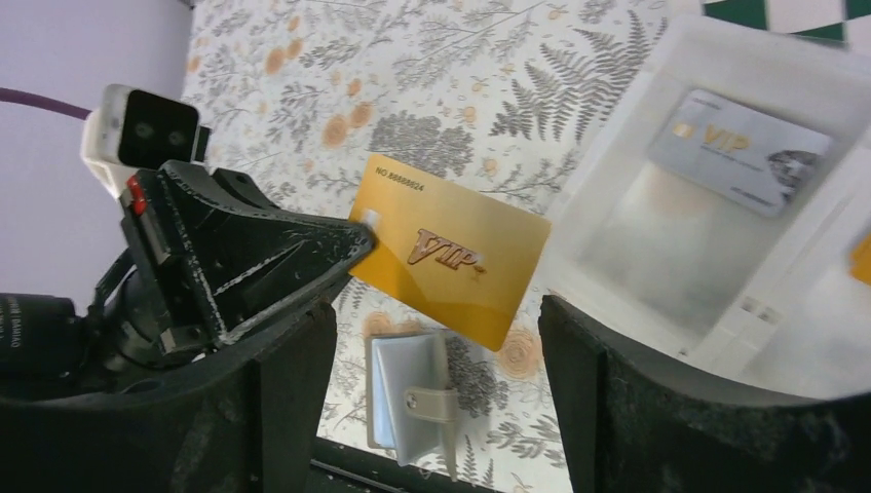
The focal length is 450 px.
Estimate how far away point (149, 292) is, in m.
0.203
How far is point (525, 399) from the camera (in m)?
0.347
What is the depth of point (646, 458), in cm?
7.4
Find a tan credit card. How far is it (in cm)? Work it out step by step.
Position in the image: (452, 262)
Opposite edges: (415, 308), (463, 187)
Size in pixels = √((463 − 415)² + (308 − 187)²) = 130 px
True size ≈ 5.2 cm
Depth = focal length × true size / size in pixels = 450 × 5.2 / 130 = 18.0 cm
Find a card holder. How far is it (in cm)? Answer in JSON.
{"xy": [409, 395], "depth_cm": 32.0}
